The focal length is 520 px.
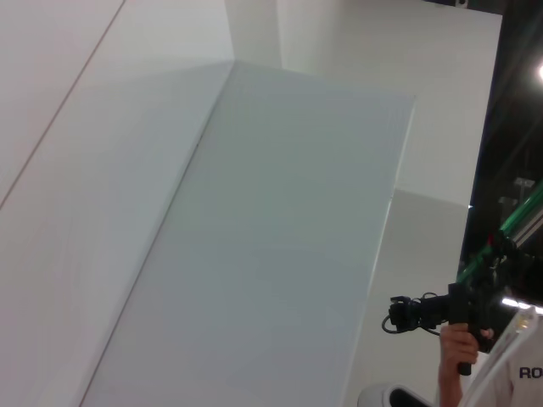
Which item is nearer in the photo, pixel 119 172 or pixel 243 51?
pixel 119 172

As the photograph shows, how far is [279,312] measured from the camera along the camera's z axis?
0.871 metres

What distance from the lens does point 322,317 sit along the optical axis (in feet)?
2.831

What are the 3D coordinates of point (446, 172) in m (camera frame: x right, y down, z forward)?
(0.739, -0.137, 2.124)

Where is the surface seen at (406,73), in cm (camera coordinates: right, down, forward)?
(63.9, -60.2, 235.5)

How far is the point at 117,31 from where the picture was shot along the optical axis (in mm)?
660

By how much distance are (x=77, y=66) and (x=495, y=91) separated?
4.224 metres

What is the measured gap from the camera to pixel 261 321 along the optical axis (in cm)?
86.6

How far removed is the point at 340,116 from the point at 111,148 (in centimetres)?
48.6

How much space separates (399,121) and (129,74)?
1.773 feet

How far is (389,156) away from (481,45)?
1739 millimetres

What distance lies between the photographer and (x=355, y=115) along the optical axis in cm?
102.6

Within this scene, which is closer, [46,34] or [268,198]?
[46,34]

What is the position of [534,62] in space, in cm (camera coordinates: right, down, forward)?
(193.7, -103.9, 376.6)

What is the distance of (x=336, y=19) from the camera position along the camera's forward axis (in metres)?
2.460

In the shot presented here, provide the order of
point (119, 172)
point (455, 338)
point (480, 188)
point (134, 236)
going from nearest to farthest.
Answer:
point (119, 172)
point (134, 236)
point (455, 338)
point (480, 188)

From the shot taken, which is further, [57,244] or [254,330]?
[254,330]

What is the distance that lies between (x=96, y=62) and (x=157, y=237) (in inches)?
15.18

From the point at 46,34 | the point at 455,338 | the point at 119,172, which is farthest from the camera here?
the point at 455,338

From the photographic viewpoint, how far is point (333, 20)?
2.423 meters

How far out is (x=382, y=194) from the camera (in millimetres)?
953

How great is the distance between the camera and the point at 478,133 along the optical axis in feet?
7.215

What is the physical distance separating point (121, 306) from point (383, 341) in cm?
120.7
